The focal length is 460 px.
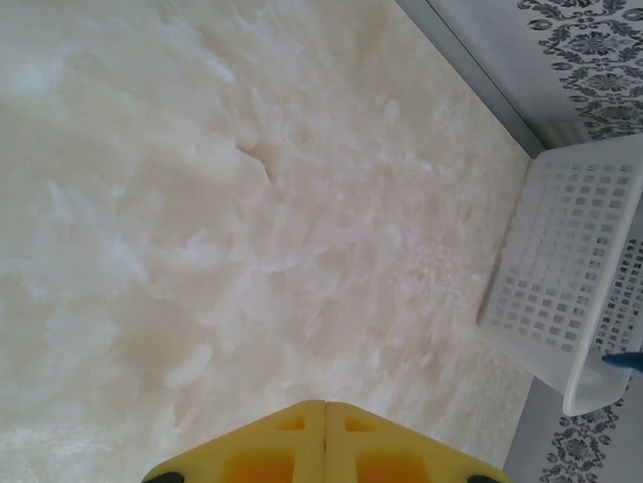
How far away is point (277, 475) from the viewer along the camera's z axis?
7.3 centimetres

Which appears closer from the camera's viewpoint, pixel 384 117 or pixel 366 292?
pixel 384 117

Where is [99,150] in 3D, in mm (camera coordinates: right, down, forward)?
(-81, -33, 168)

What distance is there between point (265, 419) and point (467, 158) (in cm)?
32.4

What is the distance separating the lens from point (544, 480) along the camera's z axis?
683 millimetres

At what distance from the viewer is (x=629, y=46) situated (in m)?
0.303

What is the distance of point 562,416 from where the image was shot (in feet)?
2.255

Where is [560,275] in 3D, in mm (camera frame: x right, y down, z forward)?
(206, 29, 393)

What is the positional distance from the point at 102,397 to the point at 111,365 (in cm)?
1.4

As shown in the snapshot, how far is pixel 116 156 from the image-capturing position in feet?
0.567

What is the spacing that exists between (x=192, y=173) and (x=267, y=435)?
14.4cm

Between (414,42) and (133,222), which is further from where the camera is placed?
(414,42)

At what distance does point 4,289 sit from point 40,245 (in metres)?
0.019

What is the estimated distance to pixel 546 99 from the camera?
416 mm

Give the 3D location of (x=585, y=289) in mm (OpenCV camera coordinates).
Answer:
(214, 39, 369)

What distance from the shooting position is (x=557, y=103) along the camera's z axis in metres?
0.418

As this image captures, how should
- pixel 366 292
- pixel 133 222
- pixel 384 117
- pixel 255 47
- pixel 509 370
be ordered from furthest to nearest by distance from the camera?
pixel 509 370
pixel 366 292
pixel 384 117
pixel 255 47
pixel 133 222

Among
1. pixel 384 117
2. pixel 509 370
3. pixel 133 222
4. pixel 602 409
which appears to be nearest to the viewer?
pixel 133 222

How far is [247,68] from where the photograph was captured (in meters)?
0.205

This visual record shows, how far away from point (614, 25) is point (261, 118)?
0.236 m

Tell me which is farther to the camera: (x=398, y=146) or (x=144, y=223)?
(x=398, y=146)

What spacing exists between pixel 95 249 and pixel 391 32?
199 millimetres

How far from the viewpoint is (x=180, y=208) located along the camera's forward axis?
19.7 centimetres
